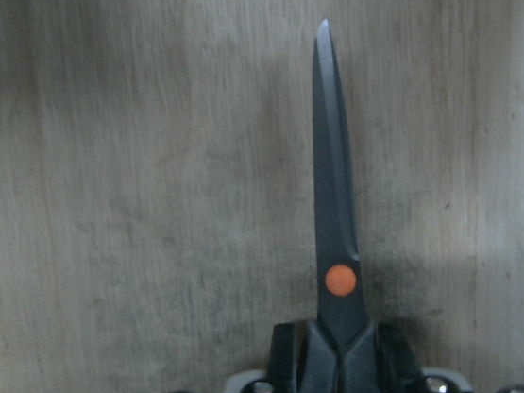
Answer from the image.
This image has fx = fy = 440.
open gripper how much for the orange pivot screw at (340, 280)?
10 millimetres
What's the range from the camera to the orange pivot screw at (340, 280)?
142 millimetres
